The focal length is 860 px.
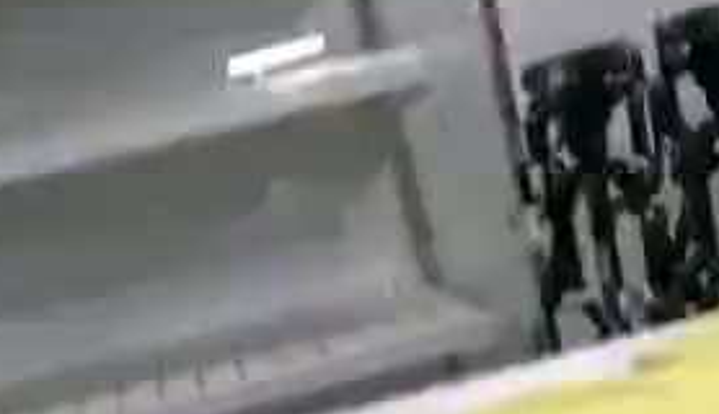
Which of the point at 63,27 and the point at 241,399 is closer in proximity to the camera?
the point at 241,399

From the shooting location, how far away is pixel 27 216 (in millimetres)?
1387

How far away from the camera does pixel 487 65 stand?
1.09 meters

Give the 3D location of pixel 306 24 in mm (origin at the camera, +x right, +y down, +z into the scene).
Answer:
(-98, -316, 1531)

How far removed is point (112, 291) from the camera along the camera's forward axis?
1.42 metres

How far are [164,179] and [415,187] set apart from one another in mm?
433

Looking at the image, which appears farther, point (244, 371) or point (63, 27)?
point (63, 27)

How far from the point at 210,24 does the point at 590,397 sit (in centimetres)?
108.3

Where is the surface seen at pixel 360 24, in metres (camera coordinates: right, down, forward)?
(-0.004, -0.314, 1.532)

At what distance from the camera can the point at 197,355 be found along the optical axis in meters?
1.31

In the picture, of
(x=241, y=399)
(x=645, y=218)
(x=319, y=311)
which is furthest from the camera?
(x=319, y=311)

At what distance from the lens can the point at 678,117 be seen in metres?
1.39

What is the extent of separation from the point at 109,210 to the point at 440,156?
556 millimetres

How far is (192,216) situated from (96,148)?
1.330ft

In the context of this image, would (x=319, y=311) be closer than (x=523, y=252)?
No

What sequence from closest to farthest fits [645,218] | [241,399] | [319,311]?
[241,399] < [645,218] < [319,311]

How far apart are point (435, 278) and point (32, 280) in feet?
2.25

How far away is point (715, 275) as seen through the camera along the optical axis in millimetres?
1388

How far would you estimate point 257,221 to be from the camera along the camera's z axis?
1474mm

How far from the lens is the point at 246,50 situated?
1.51 m

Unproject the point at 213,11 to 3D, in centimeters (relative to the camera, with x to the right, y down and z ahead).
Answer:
(-25.7, -33.5, 149.7)

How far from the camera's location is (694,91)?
152.4cm

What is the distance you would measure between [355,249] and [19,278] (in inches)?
22.78
